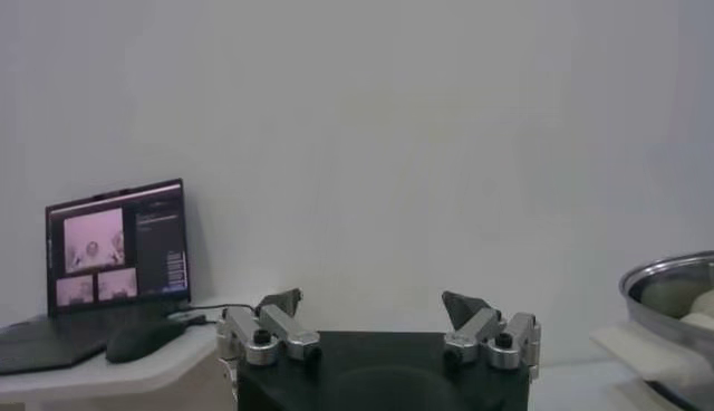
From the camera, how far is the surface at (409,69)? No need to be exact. 676 millimetres
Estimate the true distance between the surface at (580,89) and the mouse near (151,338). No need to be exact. 766 millimetres
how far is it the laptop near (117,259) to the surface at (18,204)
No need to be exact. 331 millimetres
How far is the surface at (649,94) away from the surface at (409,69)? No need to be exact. 399 millimetres
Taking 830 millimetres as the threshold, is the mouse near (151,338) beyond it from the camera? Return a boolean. false
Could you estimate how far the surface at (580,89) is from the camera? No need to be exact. 620 millimetres
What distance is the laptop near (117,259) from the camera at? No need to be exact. 772 millimetres
